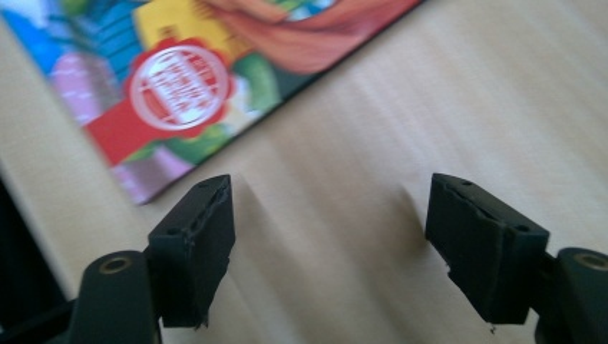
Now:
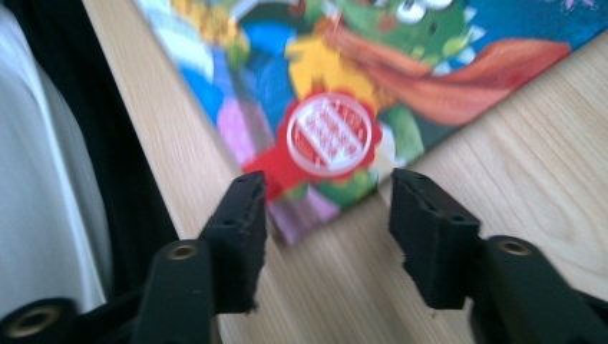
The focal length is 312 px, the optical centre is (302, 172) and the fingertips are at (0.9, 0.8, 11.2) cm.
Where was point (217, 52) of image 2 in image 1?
[52, 0]
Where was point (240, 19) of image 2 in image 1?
out of view
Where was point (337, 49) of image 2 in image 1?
out of view
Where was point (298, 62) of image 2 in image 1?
[146, 4]
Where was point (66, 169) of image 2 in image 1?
out of view
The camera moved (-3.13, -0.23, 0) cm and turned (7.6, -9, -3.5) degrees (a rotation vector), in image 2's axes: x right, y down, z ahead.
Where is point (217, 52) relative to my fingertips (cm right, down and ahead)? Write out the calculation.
In image 1: (52, 0)
Lens distortion: small
Without the rotation = (52, 0) rotated by (-7.6, 9, 3.5) degrees = (143, 53)
Disparity in x = 143 - 217 = -74 px
Pixels from centre = 143 - 302 = -159 px
Depth = (focal length * move right - pixels from centre * move ahead) / disparity = (312 * (-3.13) - (-159) * 0) / (-74) = (-976.56 - 0) / (-74) = -976.56 / (-74) = 13.2 cm
Right of the camera = (x - centre x) * depth / focal length = (217 - 302) * 13.2 / 312 = -3.6 cm
Down from the camera = (y - centre y) * depth / focal length = (52 - 172) * 13.2 / 312 = -5.1 cm
From the fingertips = (right, down, depth) - fingertips = (-3.6, -5.1, 13.2) - (0.9, 0.8, 11.2) = (-4.5, -5.9, 2.0) cm
If I closed now, would that point be between the fingertips? no
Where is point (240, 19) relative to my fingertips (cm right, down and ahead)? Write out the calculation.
In image 1: out of view, so can't triangulate
Estimated depth: about 12.6 cm
Right of the camera = (x - centre x) * depth / focal length = (240 - 302) * 12.6 / 312 = -2.5 cm
Down from the camera = (y - centre y) * depth / focal length = (19 - 172) * 12.6 / 312 = -6.2 cm
From the fingertips = (right, down, depth) - fingertips = (-2.5, -6.2, 12.6) - (0.9, 0.8, 11.2) = (-3.4, -7.0, 1.4) cm
If I closed now, would that point be between the fingertips? no
